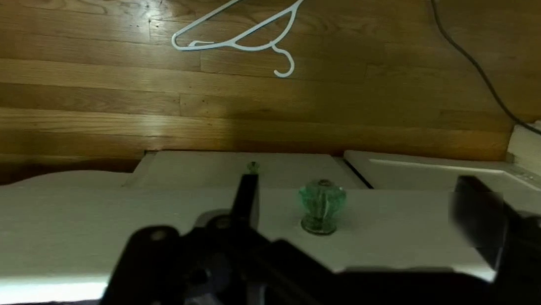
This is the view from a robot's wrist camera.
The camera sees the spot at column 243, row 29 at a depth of 85.5 centimeters.
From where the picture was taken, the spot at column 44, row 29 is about 80.8 centimeters away.
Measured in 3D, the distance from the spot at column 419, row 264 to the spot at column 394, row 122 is 83.3 centimeters.
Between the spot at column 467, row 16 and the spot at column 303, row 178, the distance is 60.4 centimeters.
